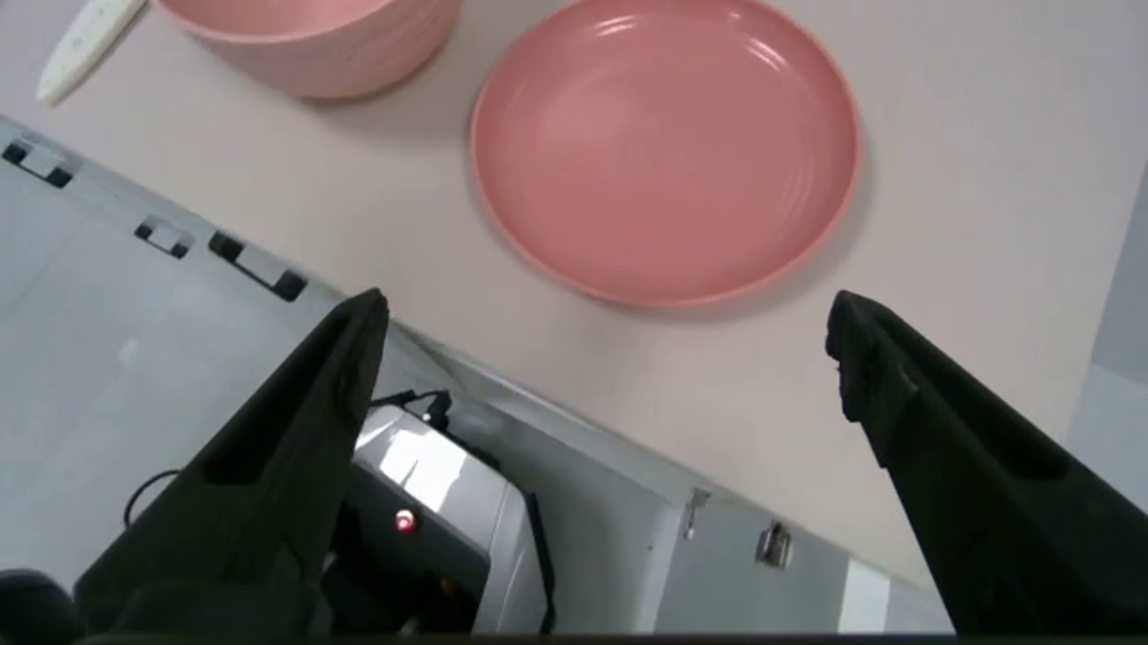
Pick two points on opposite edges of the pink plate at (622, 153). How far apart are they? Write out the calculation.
True size ≈ 16.7 cm
Edges: (472, 153), (858, 153)
Size in pixels = 858 − 472 = 386 px
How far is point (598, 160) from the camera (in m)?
0.278
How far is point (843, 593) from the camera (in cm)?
21.1
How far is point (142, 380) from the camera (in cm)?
115.6
